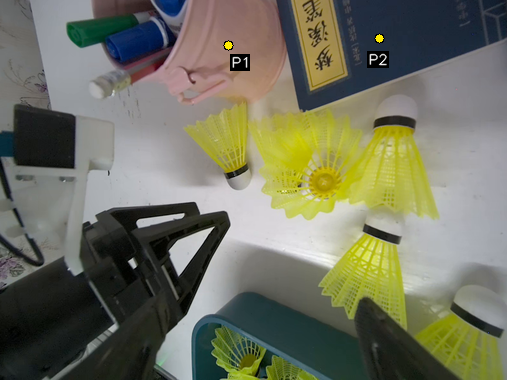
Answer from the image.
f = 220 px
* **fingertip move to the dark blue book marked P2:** right 8.7 cm, then up 10.7 cm, then forward 11.9 cm
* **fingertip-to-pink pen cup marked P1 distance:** 14.3 cm
